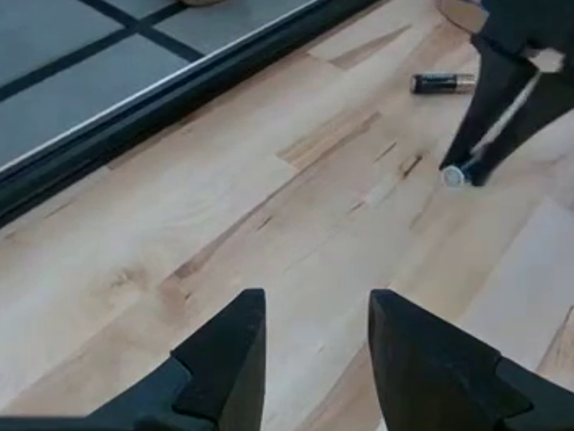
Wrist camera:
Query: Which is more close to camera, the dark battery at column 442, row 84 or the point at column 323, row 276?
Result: Should be the point at column 323, row 276.
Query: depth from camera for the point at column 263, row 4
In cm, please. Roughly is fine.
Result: Somewhere near 260 centimetres.
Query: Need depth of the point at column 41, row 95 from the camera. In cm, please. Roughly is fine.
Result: I'd say 198 centimetres.
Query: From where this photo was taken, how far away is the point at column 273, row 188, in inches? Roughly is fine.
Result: Roughly 14 inches from the viewpoint.
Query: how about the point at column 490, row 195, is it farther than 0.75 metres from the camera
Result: nope
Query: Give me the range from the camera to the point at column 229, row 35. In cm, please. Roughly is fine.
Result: I'd say 238 centimetres.
